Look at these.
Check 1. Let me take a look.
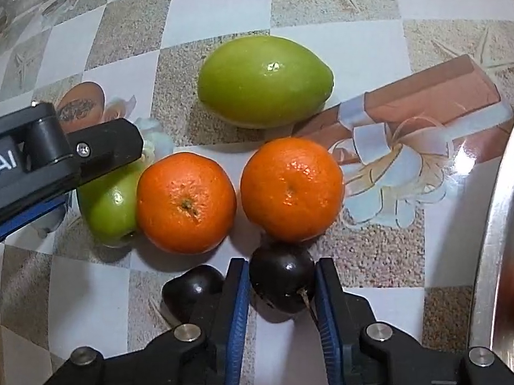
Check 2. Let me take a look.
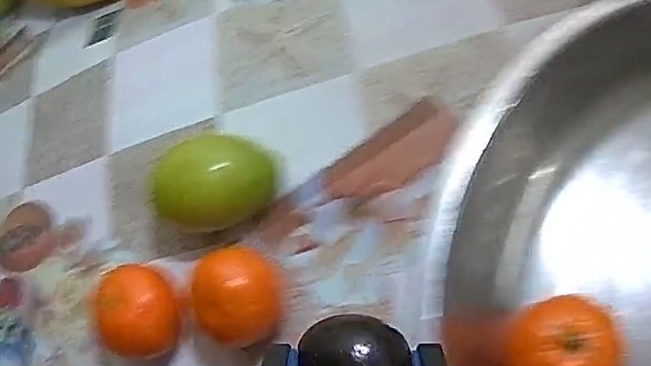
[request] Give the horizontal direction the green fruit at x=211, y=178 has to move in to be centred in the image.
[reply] Right.
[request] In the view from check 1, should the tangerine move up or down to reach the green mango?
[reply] Up.
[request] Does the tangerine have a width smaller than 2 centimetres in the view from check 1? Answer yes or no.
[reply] No.
